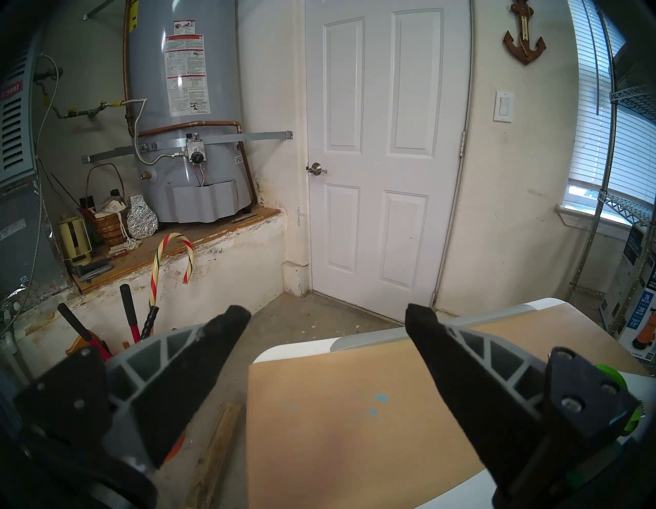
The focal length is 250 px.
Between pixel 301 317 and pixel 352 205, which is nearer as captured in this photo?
pixel 352 205

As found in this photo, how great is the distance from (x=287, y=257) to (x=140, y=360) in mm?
1708

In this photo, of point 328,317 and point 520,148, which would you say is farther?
point 328,317

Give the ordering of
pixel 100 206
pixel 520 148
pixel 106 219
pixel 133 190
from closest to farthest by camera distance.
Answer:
pixel 520 148, pixel 106 219, pixel 100 206, pixel 133 190

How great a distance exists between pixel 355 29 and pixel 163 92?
944 mm

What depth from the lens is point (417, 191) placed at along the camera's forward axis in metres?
1.165

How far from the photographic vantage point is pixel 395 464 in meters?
0.217

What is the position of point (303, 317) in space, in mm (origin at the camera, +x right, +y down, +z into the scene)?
(-137, 416, 1597)

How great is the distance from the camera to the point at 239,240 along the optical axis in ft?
4.482

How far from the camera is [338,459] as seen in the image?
22.3 centimetres

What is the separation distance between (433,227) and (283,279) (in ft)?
3.551

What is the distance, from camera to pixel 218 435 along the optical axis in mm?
884

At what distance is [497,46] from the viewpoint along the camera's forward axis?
0.733m

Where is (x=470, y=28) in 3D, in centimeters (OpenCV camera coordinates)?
(57.1, -87.9, 77.2)

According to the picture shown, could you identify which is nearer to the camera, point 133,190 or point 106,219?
point 106,219

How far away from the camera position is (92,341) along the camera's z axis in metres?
0.653

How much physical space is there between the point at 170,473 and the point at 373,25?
2034 millimetres

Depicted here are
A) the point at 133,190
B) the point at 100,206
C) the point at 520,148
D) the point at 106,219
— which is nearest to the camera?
the point at 520,148

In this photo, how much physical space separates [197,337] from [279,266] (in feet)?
5.476

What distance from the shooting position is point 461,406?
7.0 cm

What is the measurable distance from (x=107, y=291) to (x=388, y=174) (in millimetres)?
1314

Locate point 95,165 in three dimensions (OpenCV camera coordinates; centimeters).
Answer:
(-124.0, -47.5, 112.2)

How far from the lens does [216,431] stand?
898mm
